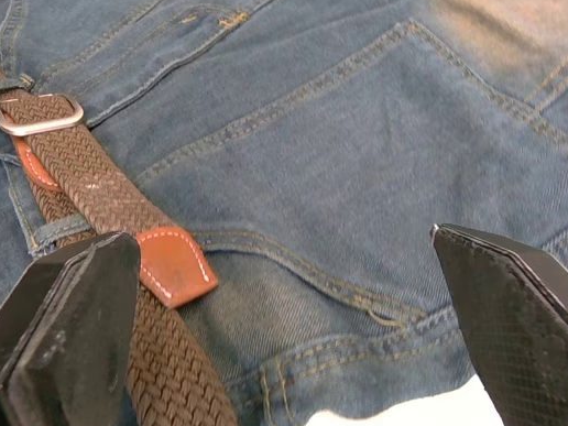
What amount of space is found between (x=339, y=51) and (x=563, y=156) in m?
0.130

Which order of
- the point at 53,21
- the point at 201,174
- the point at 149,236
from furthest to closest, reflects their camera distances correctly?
1. the point at 53,21
2. the point at 201,174
3. the point at 149,236

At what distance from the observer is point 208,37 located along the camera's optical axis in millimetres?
270

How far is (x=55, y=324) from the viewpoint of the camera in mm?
60

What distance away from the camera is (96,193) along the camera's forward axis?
188mm

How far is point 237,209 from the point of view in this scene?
8.04 inches

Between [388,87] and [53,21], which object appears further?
[53,21]

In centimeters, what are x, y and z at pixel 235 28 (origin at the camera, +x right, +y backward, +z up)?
(-3.1, -27.2, 11.9)

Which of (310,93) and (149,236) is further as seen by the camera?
(310,93)

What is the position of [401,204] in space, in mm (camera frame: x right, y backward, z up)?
(53, -201, 4)

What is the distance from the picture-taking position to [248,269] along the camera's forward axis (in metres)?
0.181

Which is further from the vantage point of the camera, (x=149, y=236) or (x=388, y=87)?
(x=388, y=87)

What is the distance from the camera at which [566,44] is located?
23.3 cm

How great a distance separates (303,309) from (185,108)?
13.6 cm

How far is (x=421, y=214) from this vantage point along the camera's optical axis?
19.8cm

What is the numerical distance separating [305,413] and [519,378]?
0.087 m

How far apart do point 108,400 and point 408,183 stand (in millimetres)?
165

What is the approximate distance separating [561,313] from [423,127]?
0.166 m

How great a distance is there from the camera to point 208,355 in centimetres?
16.2

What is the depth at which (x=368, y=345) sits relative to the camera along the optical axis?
16.0 centimetres

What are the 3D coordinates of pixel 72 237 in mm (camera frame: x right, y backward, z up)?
(-91, -180, -10)

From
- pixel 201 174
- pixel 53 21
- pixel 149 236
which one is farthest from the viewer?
pixel 53 21

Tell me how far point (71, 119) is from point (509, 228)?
8.59 inches
